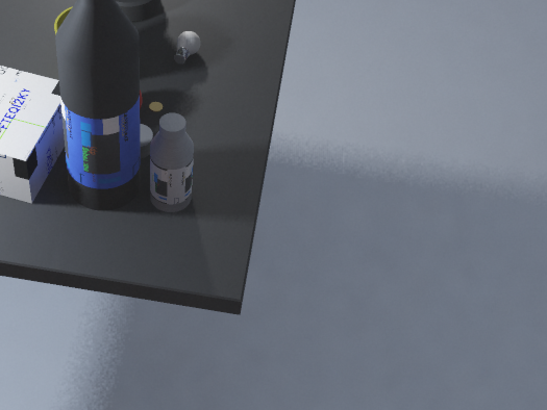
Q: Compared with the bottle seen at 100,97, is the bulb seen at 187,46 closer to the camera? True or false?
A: false
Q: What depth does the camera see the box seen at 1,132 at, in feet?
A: 3.9
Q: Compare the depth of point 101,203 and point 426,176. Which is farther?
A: point 426,176
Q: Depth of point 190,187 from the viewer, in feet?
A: 4.0
